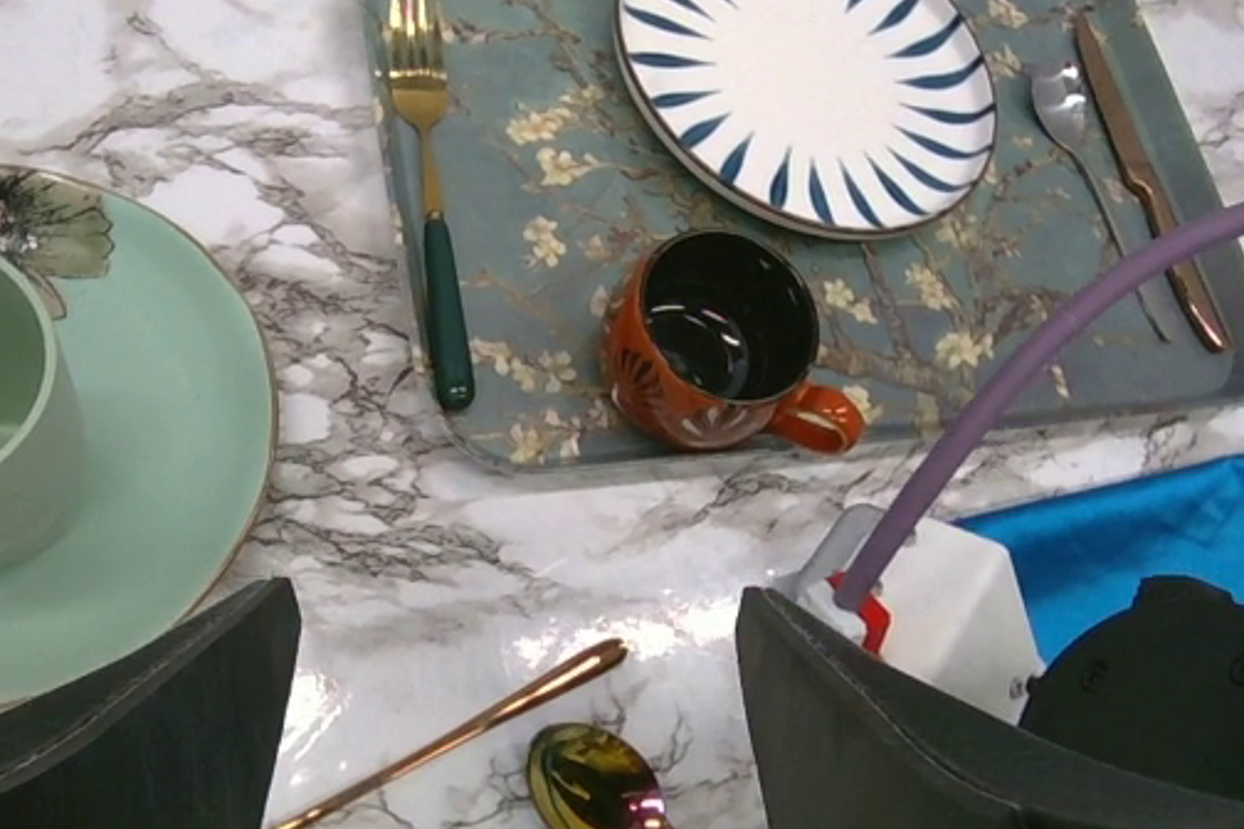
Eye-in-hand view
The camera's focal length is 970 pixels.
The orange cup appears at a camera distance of 40.4cm.
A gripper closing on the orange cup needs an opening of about 8.1cm.
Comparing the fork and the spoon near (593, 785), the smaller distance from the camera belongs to the spoon.
